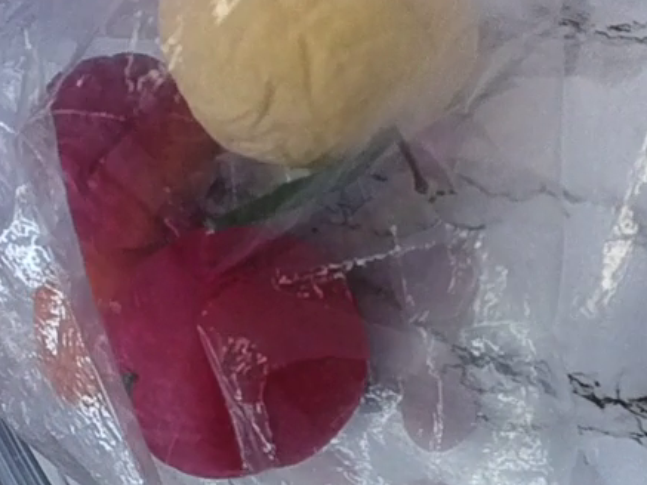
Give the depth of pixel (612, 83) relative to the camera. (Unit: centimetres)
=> Approx. 11.1 cm.
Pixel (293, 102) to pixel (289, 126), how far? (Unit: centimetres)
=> Approx. 0.6 cm.
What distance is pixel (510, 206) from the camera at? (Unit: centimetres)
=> Approx. 13.0 cm.
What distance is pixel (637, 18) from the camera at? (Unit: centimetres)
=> Approx. 10.5 cm.
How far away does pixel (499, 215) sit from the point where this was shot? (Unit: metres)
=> Approx. 0.132 m.
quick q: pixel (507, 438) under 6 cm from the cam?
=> No.
